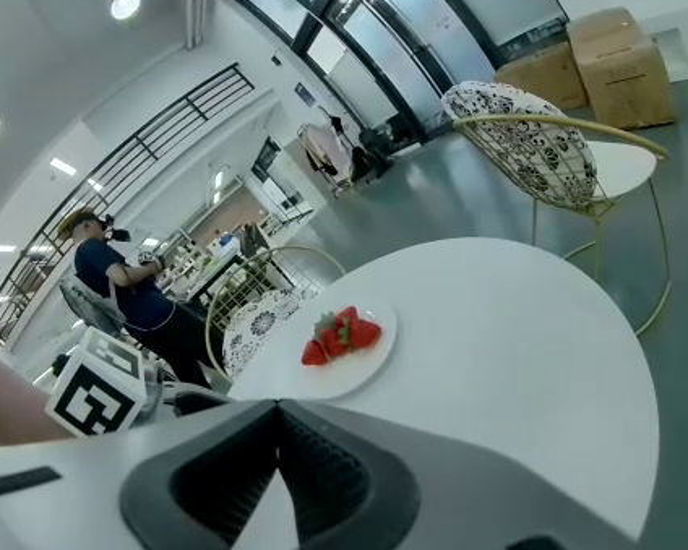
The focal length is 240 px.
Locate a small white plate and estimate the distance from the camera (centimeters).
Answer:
(367, 357), 26.1 centimeters

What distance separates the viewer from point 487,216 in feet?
5.803

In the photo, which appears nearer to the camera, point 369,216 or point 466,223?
point 466,223

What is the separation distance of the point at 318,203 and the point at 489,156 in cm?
463.0

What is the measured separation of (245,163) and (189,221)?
1.853 m

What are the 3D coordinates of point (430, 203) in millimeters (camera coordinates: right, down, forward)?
(863, -692, 2415)

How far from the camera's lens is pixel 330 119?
147.65 inches

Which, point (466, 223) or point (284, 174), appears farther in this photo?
point (284, 174)

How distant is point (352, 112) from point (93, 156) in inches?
195.59

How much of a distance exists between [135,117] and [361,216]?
15.076 feet

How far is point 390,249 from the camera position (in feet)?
7.529

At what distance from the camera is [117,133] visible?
3.004 meters

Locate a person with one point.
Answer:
[112,281]

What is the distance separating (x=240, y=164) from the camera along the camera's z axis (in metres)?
4.865

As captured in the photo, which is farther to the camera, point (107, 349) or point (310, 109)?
point (310, 109)

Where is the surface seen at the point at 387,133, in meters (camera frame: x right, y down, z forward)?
(0.829, -2.448, 4.102)

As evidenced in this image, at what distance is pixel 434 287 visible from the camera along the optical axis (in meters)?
0.294

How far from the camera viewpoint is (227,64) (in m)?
3.897

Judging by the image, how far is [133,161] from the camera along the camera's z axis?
10.734 ft
